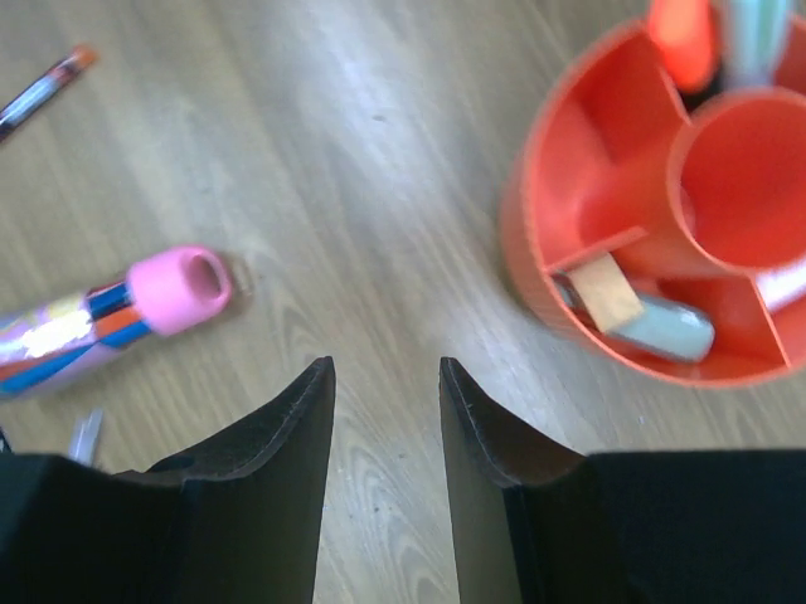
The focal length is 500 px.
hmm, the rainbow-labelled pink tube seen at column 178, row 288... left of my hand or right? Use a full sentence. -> Relative to the gripper, the rainbow-labelled pink tube seen at column 178, row 288 is on the left.
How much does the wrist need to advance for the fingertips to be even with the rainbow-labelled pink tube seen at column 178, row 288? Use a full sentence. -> Only counting the approach direction, the rainbow-labelled pink tube seen at column 178, row 288 is forward of the fingertip plane by 9 cm.
